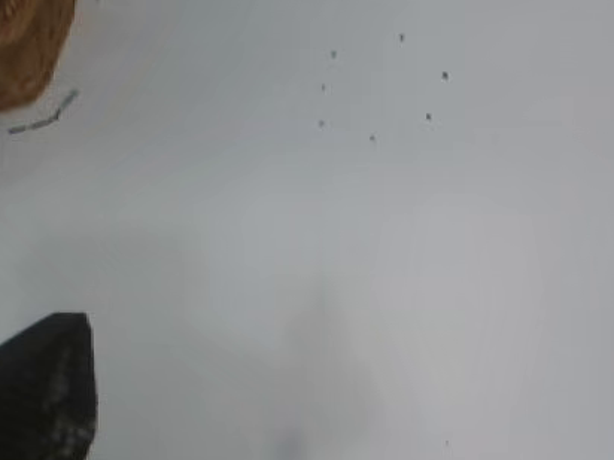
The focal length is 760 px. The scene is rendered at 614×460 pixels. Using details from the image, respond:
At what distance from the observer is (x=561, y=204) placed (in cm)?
40.5

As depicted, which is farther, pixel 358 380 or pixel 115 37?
pixel 115 37

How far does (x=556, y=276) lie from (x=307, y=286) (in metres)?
0.127

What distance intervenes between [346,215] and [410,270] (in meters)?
0.049

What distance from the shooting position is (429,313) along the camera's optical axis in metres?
0.379

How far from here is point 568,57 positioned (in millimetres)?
465

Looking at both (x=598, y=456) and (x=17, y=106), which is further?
(x=17, y=106)

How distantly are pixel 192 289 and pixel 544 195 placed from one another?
0.195m

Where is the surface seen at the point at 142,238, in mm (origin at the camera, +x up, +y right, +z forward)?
(-4, -88, 425)

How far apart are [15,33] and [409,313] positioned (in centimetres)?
25.3

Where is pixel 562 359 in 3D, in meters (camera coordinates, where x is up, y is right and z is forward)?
(-0.061, 0.120, 0.358)

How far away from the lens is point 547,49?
0.472 meters

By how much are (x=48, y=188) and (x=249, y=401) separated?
0.181m

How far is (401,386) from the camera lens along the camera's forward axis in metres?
0.361

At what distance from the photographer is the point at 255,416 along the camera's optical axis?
14.23 inches

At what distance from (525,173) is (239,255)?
165mm

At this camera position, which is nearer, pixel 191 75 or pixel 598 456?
pixel 598 456

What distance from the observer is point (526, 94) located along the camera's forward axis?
45.3 centimetres

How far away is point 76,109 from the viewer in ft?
1.590

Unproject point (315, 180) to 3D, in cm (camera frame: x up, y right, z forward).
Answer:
(2.8, 0.5, 43.5)

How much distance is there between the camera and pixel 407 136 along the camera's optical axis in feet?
1.458
